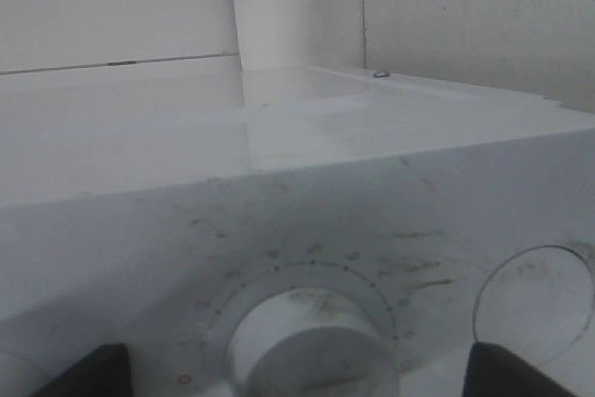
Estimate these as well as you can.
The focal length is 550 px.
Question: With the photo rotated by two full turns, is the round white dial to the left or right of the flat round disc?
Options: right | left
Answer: left

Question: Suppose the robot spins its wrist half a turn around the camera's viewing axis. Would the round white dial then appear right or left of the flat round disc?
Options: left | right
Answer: right

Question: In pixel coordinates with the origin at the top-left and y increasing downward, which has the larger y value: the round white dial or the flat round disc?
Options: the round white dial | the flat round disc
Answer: the round white dial

